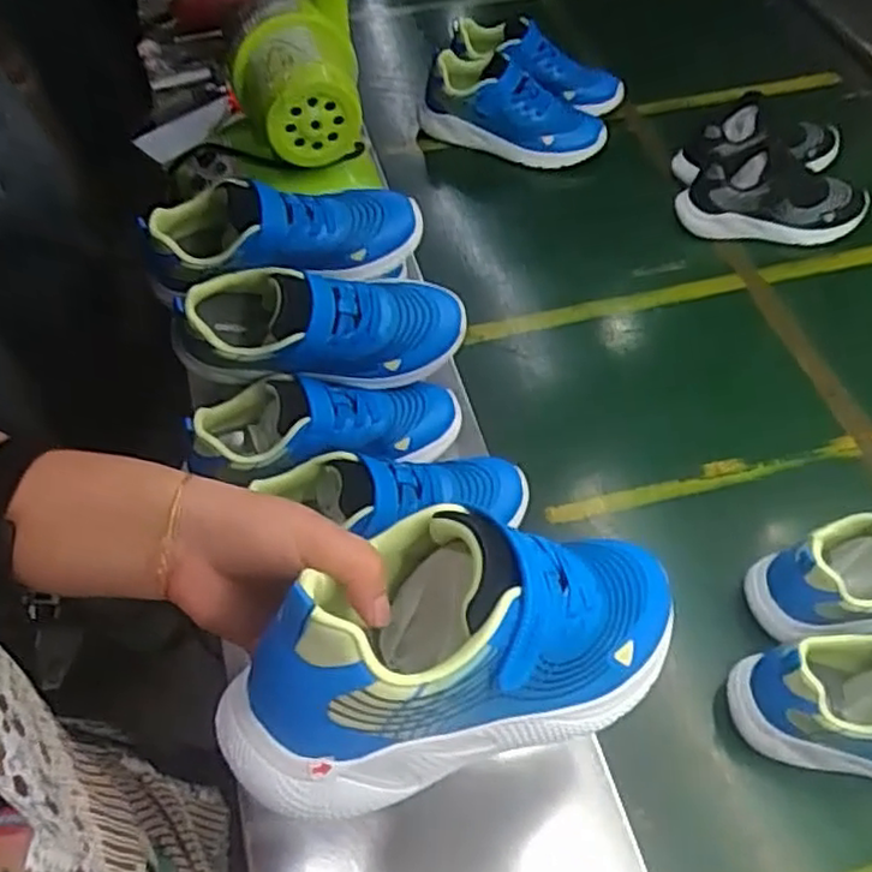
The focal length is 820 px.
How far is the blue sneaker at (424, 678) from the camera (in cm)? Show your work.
Edge pixels: (215, 733), (666, 571)
Real size across the view ≈ 22.0 cm
Apparent size = √((666 - 215)² + (733 - 571)²) = 479 px
Depth = focal length · real size / apparent size = 820 · 22.0 / 479 = 37.7 cm
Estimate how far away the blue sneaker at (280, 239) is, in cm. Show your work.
Edge pixels: (144, 246), (422, 212)
Real size across the view ≈ 25.0 cm
Apparent size = √((422 - 144)² + (246 - 212)²) = 280 px
Depth = focal length · real size / apparent size = 820 · 25.0 / 280 = 73.2 cm
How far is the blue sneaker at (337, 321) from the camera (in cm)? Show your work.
Edge pixels: (171, 323), (465, 334)
Real size across the view ≈ 25.1 cm
Apparent size = √((465 - 171)² + (334 - 323)²) = 294 px
Depth = focal length · real size / apparent size = 820 · 25.1 / 294 = 70.0 cm
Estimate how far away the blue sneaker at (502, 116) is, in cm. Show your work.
Edge pixels: (426, 83), (608, 138)
Real size across the view ≈ 25.0 cm
Apparent size = √((608 - 426)² + (138 - 83)²) = 190 px
Depth = focal length · real size / apparent size = 820 · 25.0 / 190 = 107.9 cm
